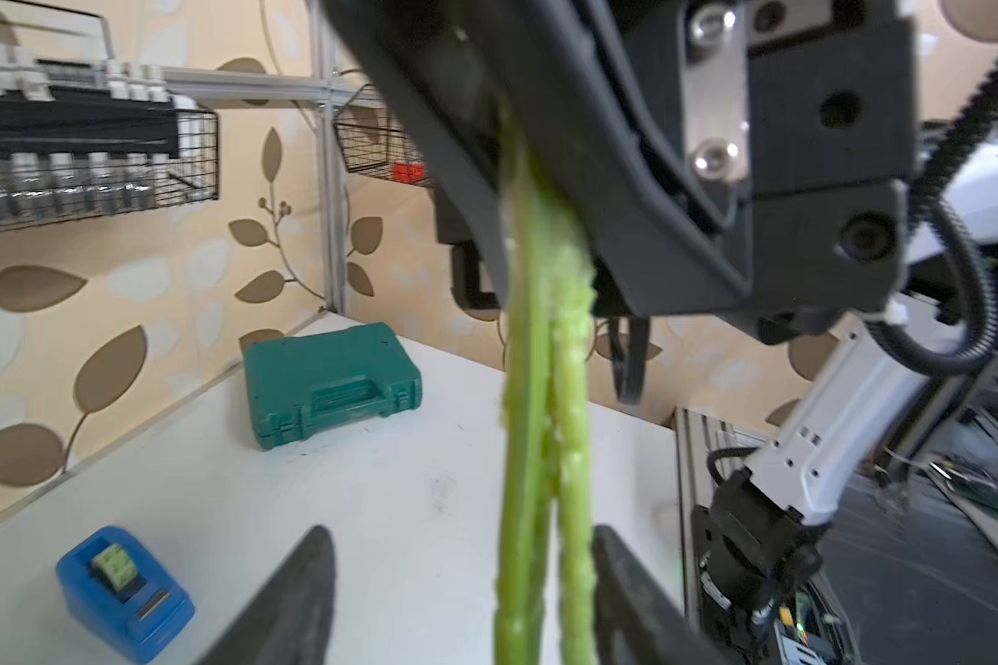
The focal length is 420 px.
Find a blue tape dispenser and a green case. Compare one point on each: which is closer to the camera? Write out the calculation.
Blue tape dispenser: at (125, 591), depth: about 37.1 cm
Green case: at (331, 382), depth: about 61.5 cm
Comparison: 37.1 < 61.5
Answer: blue tape dispenser
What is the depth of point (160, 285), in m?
0.58
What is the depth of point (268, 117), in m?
0.68
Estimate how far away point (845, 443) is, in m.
0.37
